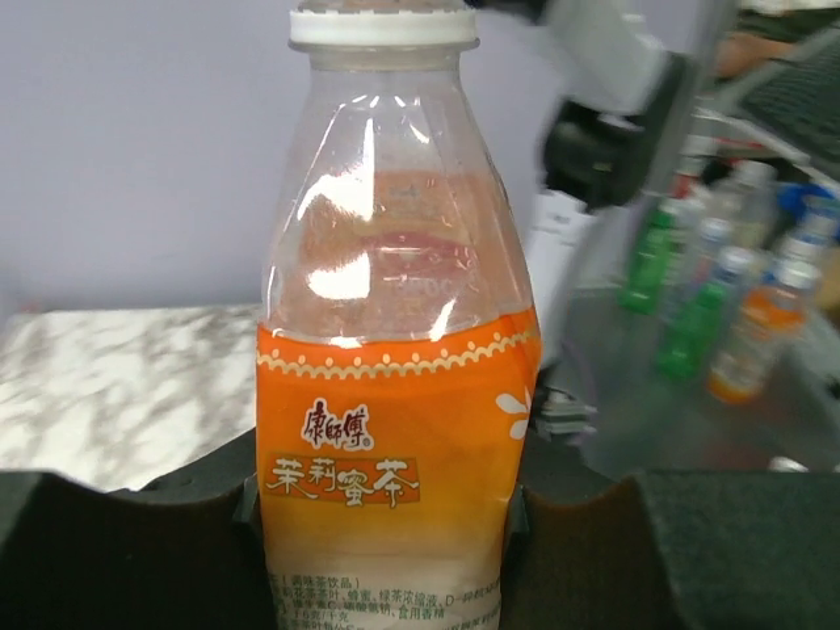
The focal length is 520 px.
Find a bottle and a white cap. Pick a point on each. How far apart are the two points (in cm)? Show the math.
Bottle: pixel (398, 335), depth: about 7.1 cm
White cap: pixel (351, 22), depth: about 7.1 cm
Difference across the image: about 4.4 cm
Depth difference = 7.1 - 7.1 = 0.0 cm
Total distance = sqrt(difference across the image^2 + depth difference^2) = sqrt(4.4^2 + 0.0^2) = 4.4 cm
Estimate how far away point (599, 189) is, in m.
0.45
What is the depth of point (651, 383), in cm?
74.5
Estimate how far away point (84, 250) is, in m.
0.83
